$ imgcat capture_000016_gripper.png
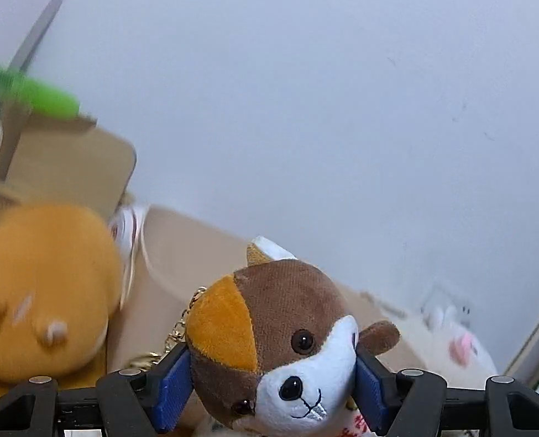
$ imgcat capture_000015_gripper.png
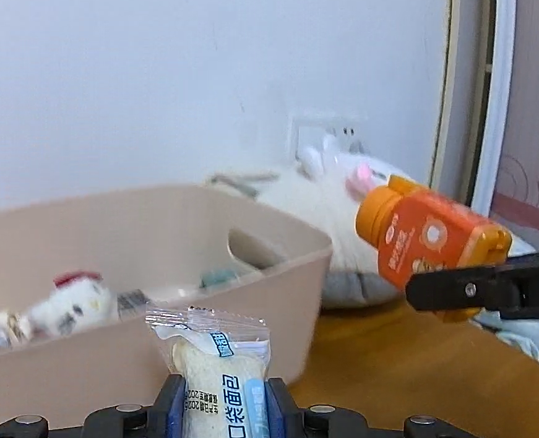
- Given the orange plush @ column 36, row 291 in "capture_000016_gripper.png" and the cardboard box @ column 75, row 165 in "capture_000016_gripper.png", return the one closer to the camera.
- the orange plush
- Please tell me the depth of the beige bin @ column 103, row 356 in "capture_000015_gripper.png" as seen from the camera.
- 19.1 cm
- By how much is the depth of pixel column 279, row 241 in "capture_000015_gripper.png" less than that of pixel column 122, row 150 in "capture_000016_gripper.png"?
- 12.8 cm
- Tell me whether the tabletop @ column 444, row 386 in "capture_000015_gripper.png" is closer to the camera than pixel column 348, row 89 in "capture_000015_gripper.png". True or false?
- true
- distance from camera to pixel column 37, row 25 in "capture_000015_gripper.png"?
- 43.7 cm
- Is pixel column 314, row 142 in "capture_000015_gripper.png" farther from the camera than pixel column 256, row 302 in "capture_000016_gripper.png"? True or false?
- true
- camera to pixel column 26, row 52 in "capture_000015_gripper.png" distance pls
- 44.0 cm
